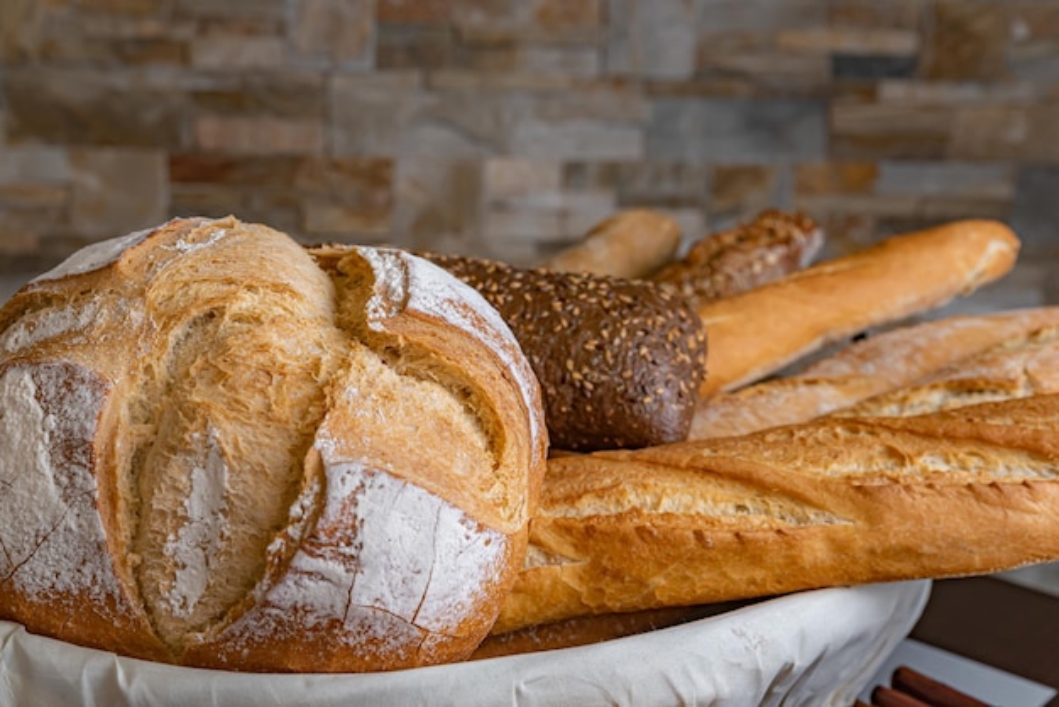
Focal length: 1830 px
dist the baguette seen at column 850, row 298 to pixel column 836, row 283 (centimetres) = 1.5
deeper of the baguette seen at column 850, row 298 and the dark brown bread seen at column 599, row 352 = baguette
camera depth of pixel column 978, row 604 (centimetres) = 102.6
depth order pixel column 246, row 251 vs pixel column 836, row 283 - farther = pixel column 836, row 283
